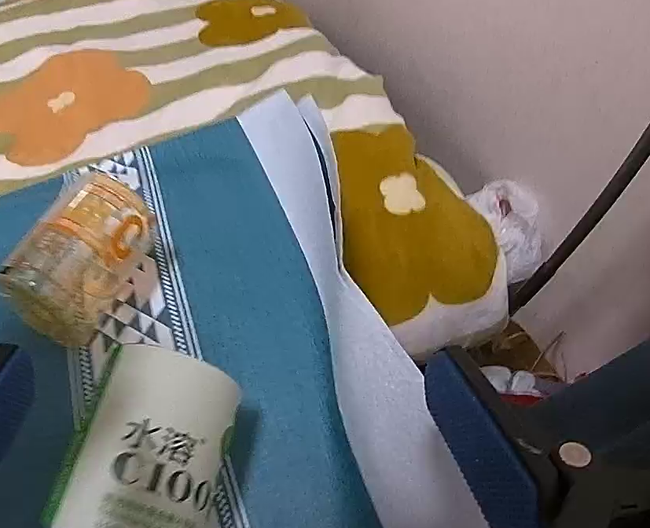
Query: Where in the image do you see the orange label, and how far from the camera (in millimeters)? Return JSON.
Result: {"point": [77, 261], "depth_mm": 206}
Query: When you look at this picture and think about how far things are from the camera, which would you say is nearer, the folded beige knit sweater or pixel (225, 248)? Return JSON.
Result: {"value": null}
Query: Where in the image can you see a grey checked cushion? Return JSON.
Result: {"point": null}
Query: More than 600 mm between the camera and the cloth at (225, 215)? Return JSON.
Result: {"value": false}
